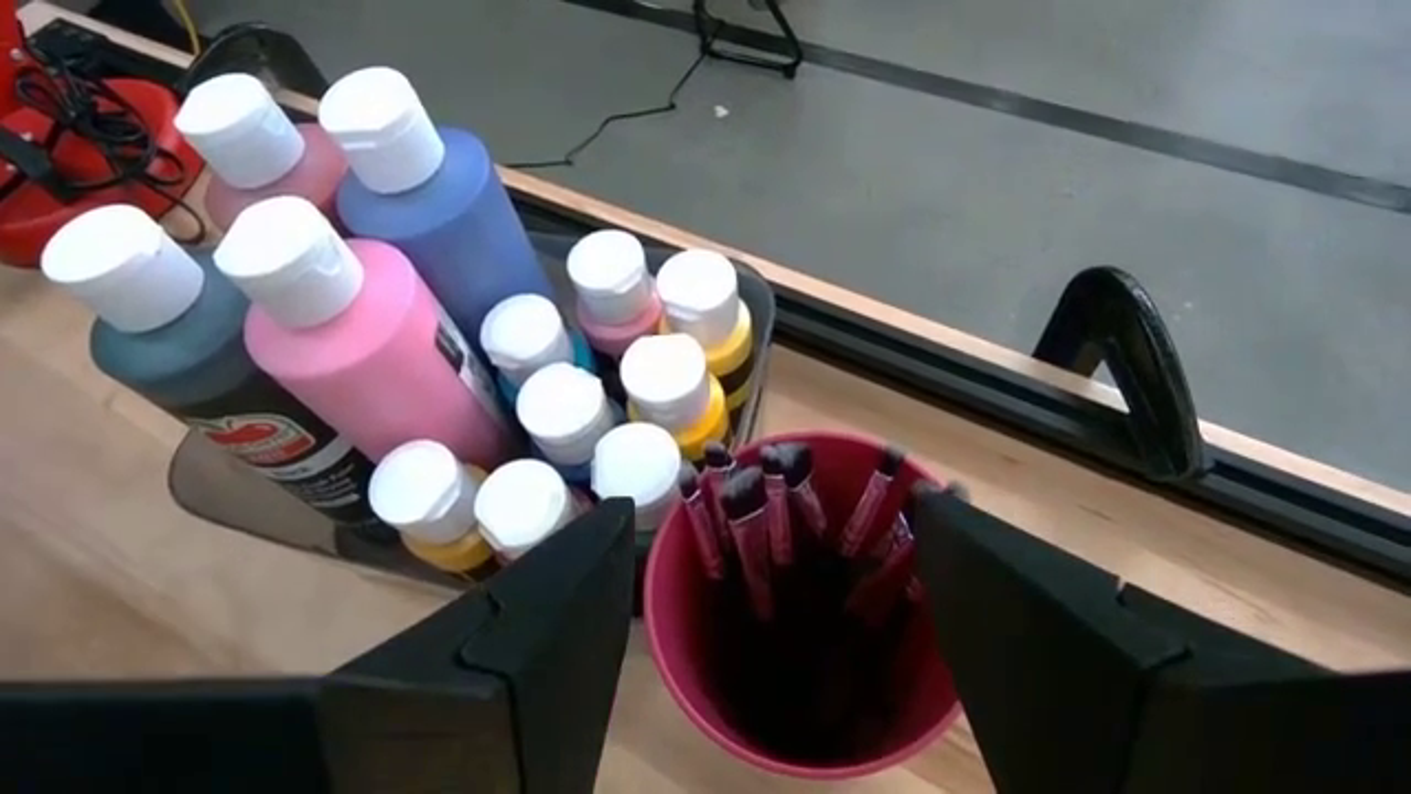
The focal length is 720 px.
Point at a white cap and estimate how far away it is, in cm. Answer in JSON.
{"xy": [115, 261], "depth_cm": 18.3}
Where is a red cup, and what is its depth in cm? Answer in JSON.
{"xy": [702, 647], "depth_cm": 18.4}
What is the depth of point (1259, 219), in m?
1.400
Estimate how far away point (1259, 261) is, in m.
1.349
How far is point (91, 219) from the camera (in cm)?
18.7
